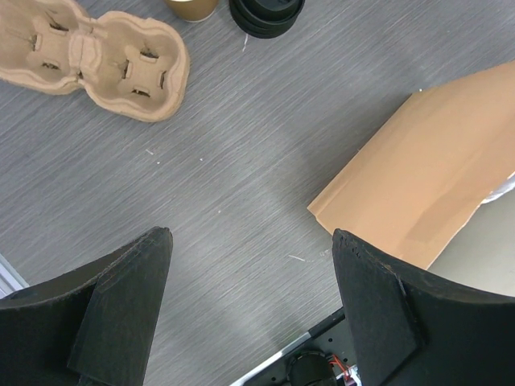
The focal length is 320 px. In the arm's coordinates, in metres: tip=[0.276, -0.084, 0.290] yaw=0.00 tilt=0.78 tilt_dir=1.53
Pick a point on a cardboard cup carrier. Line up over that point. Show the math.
Cardboard cup carrier: pixel (96, 56)
Where the gripper would land: (245, 188)
Offset right in the image ≈ -0.159 m
Offset up in the image ≈ 0.147 m
Image right, in the arm's axes = (cos(yaw), sin(yaw)) = (cos(0.00), sin(0.00)) = (1.000, 0.000)
Image up, in the arm's axes = (-sin(yaw), cos(yaw)) = (0.000, 1.000)
Move = offset right * image right + offset up * image up = -0.159 * (1.000, 0.000) + 0.147 * (0.000, 1.000) = (-0.159, 0.147) m
Goal = tip + move = (0.276, -0.084) + (-0.159, 0.147) = (0.117, 0.063) m
Length of the move = sqrt((-0.159)^2 + 0.147^2) = 0.217 m
Already lined up (within 0.02 m)? 0.217 >= 0.02, so no
